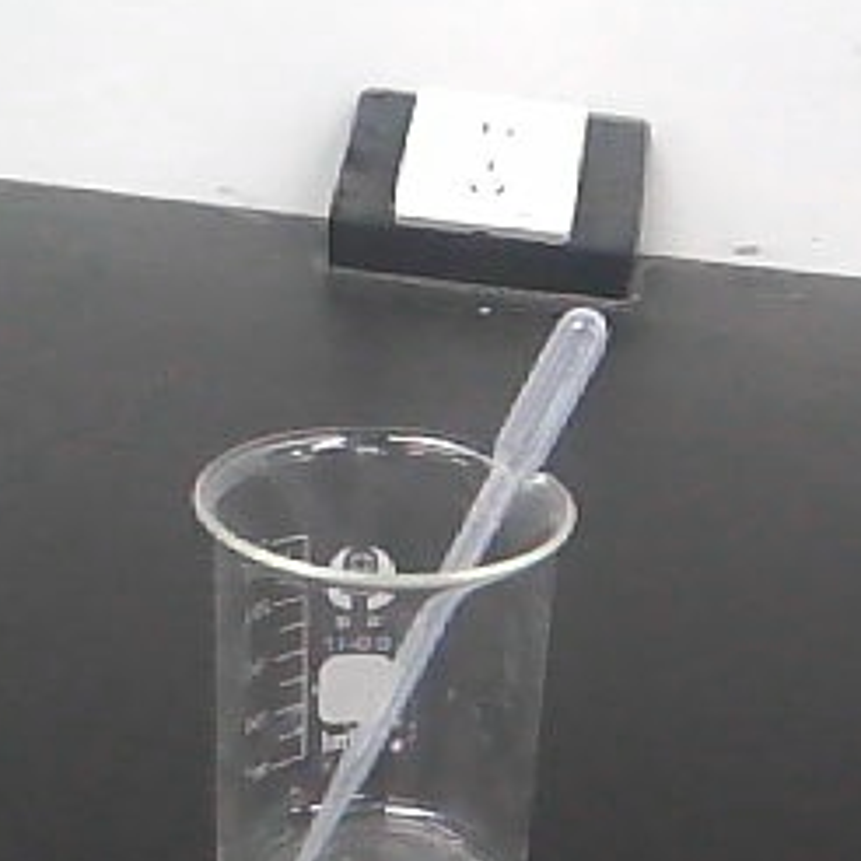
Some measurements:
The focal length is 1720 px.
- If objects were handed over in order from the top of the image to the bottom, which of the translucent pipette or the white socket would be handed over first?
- the white socket
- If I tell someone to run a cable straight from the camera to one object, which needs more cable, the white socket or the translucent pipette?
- the white socket
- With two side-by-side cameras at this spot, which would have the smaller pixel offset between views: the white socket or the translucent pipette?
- the white socket
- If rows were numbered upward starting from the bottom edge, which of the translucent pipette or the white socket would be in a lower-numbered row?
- the translucent pipette
